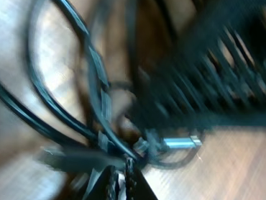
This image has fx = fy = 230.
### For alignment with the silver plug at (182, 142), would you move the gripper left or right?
Right

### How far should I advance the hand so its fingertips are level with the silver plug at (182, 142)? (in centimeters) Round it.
6cm

